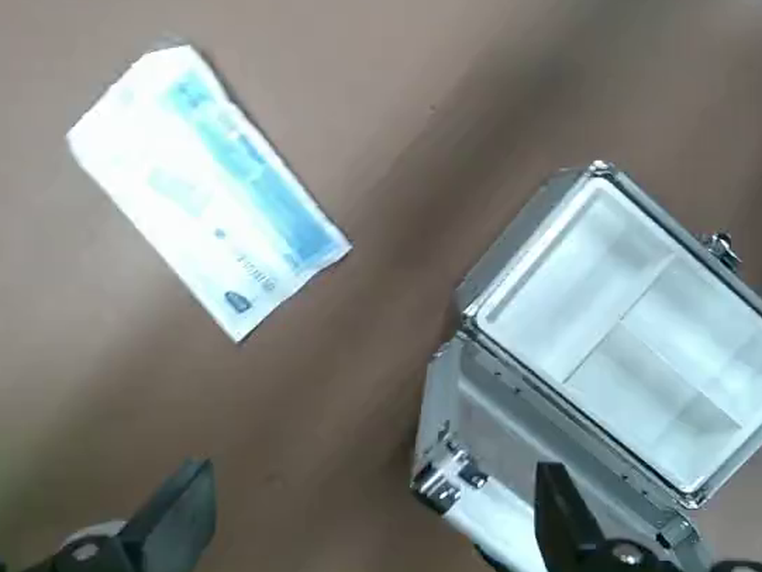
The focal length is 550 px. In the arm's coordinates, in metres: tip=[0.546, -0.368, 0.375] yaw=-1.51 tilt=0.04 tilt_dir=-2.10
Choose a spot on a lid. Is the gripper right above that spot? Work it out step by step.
Lid: pixel (596, 292)
Going straight down, the gripper lands at: (391, 287)
Offset right in the picture ≈ 0.169 m
Offset up in the picture ≈ 0.007 m
Picture right, in the arm's axes = (cos(yaw), sin(yaw)) = (cos(-1.51), sin(-1.51)) = (0.061, -0.998)
Picture up, in the arm's axes = (-sin(yaw), cos(yaw)) = (0.998, 0.061)
Move = offset right × picture right + offset up × picture up = 0.169 × (0.061, -0.998) + 0.007 × (0.998, 0.061) = (0.017, -0.168) m
Target = tip + move = (0.546, -0.368) + (0.017, -0.168) = (0.563, -0.536) m
Length of the move = √(0.017² + (-0.168)²) = 0.169 m
Lined up (within 0.02 m)? 0.169 ≥ 0.02, so no
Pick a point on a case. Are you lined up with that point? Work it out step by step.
Case: pixel (611, 351)
Going straight down, the gripper lands at: (391, 287)
Offset right in the picture ≈ 0.184 m
Offset up in the picture ≈ -0.043 m
Picture right, in the arm's axes = (cos(yaw), sin(yaw)) = (cos(-1.51), sin(-1.51)) = (0.061, -0.998)
Picture up, in the arm's axes = (-sin(yaw), cos(yaw)) = (0.998, 0.061)
Move = offset right × picture right + offset up × picture up = 0.184 × (0.061, -0.998) + (-0.043) × (0.998, 0.061) = (-0.032, -0.186) m
Target = tip + move = (0.546, -0.368) + (-0.032, -0.186) = (0.514, -0.554) m
Length of the move = √((-0.032)² + (-0.186)²) = 0.189 m
Lined up (within 0.02 m)? 0.189 ≥ 0.02, so no
